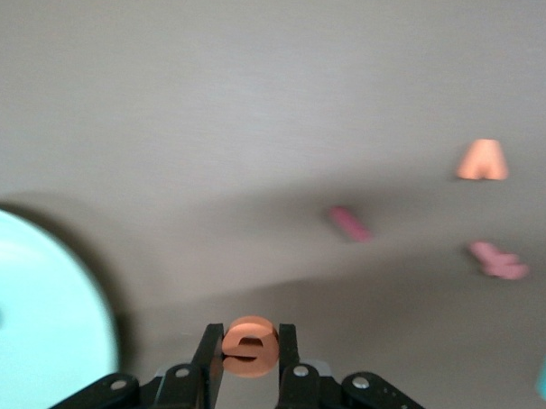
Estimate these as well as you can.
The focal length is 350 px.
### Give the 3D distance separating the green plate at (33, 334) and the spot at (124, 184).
132 mm.

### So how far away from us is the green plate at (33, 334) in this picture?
249 mm.

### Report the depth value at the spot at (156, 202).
235 mm.

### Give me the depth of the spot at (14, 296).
246 mm.

